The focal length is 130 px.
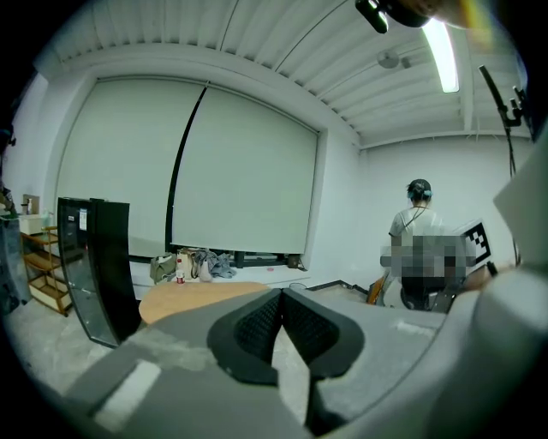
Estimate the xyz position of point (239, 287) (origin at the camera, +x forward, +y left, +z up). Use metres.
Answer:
(1.002, 0.315, -0.561)

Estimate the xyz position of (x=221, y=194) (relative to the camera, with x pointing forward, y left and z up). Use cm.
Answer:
(130.8, 59.3, 29.4)

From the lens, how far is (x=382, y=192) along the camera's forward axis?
178.7cm

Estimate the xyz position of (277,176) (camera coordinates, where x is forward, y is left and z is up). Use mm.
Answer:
(1557, -16, 566)

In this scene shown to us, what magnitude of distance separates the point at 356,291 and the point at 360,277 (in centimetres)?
25.1

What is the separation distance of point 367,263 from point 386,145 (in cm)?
213.5

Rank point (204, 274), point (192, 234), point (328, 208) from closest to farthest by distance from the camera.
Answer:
point (204, 274) → point (192, 234) → point (328, 208)

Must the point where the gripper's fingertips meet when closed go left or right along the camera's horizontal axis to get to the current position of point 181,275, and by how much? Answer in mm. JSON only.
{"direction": "left", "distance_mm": 714}

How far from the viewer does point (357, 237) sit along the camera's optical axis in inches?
82.09

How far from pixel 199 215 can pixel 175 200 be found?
0.308 meters

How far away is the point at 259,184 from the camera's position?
146.9cm

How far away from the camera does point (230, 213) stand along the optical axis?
4.513 feet

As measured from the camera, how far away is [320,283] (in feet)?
6.199

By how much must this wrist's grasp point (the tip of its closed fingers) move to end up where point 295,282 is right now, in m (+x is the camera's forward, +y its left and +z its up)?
(1.535, -0.253, -0.775)

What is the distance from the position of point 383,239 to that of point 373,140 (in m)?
1.772

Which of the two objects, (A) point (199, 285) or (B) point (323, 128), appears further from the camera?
(B) point (323, 128)

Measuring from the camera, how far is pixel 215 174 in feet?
4.103

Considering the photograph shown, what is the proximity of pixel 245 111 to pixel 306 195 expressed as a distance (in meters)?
1.357

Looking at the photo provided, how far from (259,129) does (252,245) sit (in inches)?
56.62

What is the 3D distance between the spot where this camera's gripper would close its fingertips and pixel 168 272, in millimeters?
1361

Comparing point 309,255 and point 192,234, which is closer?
point 192,234

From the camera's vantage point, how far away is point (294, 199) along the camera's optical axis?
1.698 meters

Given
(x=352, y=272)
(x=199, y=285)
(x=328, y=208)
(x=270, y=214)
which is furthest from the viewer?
(x=352, y=272)

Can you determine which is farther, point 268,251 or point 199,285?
point 268,251

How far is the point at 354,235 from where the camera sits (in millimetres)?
2151

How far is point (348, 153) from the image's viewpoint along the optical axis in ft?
6.340

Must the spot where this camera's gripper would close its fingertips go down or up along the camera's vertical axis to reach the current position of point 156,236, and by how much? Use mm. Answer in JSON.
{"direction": "down", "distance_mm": 94}
